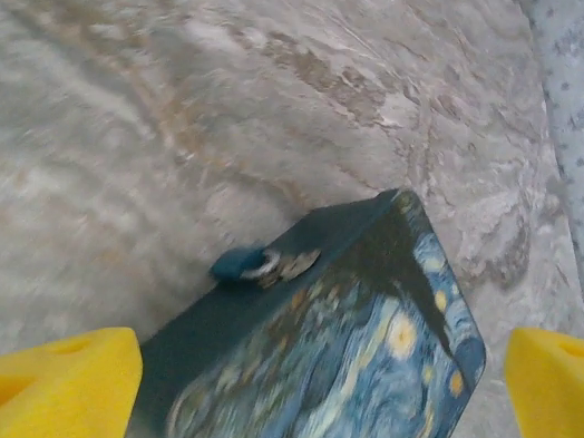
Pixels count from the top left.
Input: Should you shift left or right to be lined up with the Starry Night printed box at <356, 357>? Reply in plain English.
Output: To line up with the Starry Night printed box at <356, 357>, the gripper must shift right.
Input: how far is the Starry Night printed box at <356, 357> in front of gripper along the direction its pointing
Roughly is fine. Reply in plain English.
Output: For the fingertips to be even with the Starry Night printed box at <356, 357>, the arm must advance 8 centimetres.
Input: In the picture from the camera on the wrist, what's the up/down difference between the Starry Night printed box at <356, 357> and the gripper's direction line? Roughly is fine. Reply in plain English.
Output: Looking through the wrist camera, the vertical separation between the gripper's forward line and the Starry Night printed box at <356, 357> is 8 centimetres down.
